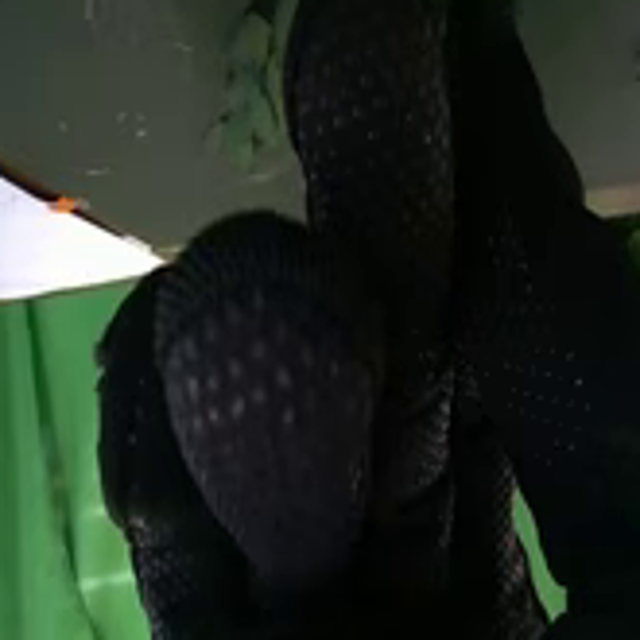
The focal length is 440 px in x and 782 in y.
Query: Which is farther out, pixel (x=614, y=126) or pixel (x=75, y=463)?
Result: Pixel (x=75, y=463)
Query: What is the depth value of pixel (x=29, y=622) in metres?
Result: 1.28 metres
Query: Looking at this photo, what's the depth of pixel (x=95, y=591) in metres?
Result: 1.29 metres
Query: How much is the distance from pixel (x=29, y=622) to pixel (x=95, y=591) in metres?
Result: 0.19 metres
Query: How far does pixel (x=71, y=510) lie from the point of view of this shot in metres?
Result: 1.28 metres
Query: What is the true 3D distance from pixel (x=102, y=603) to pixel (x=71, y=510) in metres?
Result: 0.18 metres
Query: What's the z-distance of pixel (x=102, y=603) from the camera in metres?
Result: 1.29 metres
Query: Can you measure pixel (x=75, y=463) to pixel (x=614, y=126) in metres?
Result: 1.40 metres
